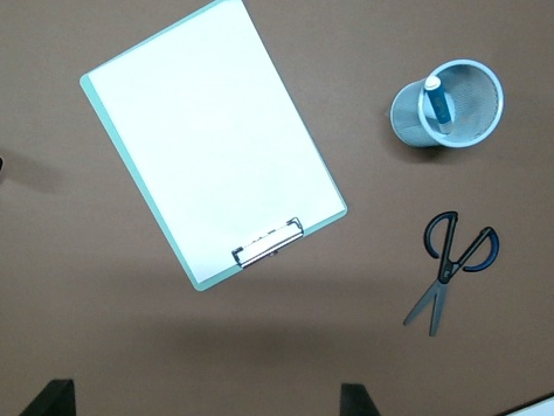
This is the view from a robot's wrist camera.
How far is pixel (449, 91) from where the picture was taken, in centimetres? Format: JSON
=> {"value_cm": 56.8}
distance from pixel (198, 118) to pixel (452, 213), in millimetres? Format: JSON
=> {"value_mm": 344}
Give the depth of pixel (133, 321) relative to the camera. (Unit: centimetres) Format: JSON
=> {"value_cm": 57.4}
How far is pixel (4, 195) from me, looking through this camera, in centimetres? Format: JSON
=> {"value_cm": 55.3}
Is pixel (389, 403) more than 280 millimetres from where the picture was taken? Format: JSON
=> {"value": true}
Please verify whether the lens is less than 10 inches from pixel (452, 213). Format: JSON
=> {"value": false}
